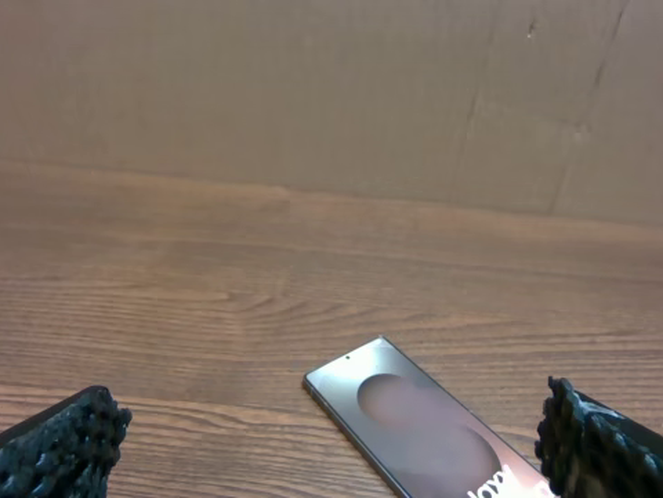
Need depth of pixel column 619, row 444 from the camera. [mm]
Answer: 70 mm
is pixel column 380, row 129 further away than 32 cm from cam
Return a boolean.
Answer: true
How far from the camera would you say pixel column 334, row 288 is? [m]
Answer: 0.428 m
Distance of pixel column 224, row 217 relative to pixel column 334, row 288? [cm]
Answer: 18.2 cm
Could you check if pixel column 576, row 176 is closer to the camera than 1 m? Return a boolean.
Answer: true
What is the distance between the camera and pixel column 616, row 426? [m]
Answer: 0.072 m
